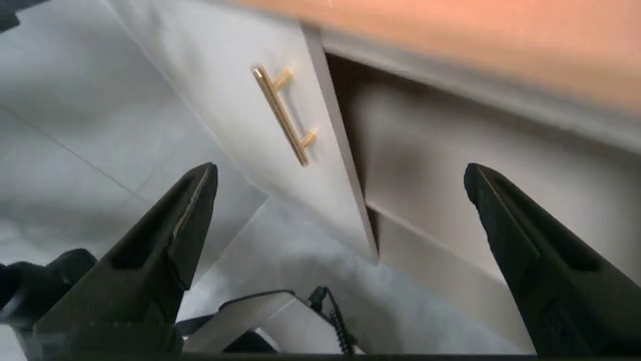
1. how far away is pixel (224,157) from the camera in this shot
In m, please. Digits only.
0.896
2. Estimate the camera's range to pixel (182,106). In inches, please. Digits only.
30.0
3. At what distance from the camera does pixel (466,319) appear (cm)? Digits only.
77.8
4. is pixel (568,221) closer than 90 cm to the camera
Yep.
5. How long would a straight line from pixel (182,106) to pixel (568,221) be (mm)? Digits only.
760
